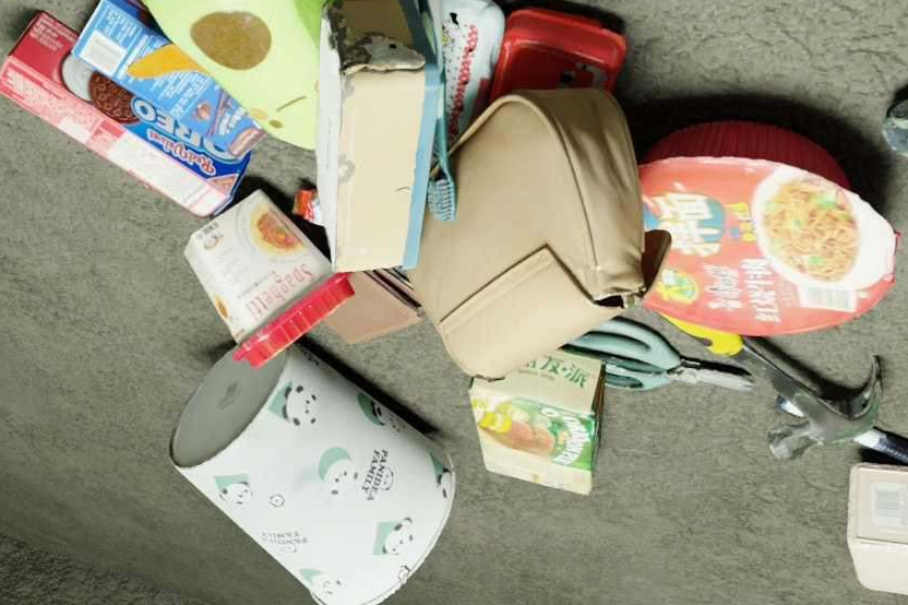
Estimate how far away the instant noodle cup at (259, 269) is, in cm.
87.9
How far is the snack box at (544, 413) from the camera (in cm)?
98.1
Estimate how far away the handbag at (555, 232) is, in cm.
63.0
